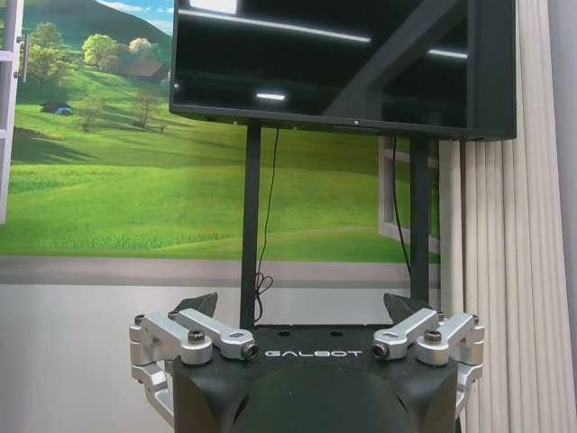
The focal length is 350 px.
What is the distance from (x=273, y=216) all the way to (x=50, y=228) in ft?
2.244

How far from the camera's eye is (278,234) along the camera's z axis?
113.8 cm

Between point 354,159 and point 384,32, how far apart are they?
38.7 centimetres

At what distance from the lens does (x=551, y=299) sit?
1.064 m

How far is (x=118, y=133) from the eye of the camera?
1110 mm

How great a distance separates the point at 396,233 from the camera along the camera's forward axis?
117.9 cm

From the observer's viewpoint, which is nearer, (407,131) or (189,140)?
(407,131)

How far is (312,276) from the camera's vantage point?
114.0 centimetres

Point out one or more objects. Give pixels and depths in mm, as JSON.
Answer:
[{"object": "black television", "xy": [343, 62], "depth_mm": 938}]

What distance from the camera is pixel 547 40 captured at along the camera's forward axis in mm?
1142

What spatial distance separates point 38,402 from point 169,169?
79.3 cm

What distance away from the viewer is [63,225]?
1.073 metres

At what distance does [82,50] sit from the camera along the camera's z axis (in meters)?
1.117

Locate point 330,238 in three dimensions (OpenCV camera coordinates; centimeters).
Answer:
(15.2, 6.1, 115.5)

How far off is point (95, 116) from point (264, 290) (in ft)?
2.527

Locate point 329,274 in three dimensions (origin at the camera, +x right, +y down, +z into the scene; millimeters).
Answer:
(148, 178, 1146)

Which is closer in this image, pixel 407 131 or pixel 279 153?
pixel 407 131
